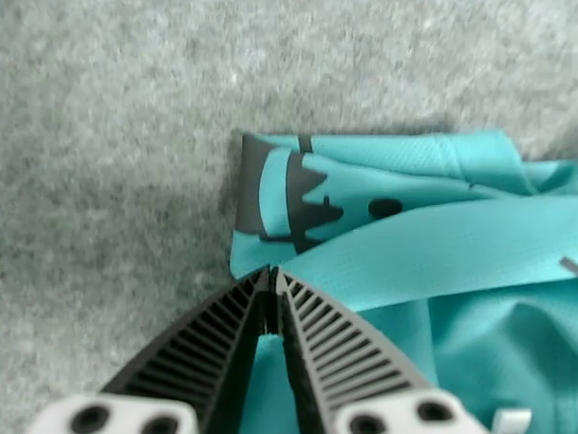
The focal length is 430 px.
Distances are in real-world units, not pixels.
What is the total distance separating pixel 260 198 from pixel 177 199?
33 mm

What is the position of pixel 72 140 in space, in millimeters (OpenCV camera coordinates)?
(-78, -28, 155)

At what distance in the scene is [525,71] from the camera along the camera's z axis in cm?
16.3

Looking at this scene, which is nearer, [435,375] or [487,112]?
[435,375]

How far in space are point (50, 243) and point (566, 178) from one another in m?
0.184

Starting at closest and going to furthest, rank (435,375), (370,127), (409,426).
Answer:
1. (409,426)
2. (435,375)
3. (370,127)

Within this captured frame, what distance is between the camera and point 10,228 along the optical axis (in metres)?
0.153

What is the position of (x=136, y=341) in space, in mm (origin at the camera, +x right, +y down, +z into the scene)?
(-54, 44, 153)

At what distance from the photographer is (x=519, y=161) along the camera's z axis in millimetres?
144

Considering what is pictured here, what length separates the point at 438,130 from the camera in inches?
6.31

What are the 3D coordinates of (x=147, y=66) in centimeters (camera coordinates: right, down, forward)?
(-5.2, -5.5, 15.7)

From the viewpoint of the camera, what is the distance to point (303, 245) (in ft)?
0.470

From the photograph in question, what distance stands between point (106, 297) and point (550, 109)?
178 mm

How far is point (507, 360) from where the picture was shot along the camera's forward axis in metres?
0.139

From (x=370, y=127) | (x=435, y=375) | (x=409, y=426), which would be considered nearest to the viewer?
(x=409, y=426)

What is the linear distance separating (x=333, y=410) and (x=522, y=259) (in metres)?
0.077

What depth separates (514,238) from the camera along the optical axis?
124mm

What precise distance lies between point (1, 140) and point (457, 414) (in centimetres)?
16.7

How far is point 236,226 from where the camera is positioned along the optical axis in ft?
0.485

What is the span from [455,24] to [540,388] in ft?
0.435

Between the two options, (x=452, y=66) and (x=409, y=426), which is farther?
(x=452, y=66)

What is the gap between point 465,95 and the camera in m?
0.161
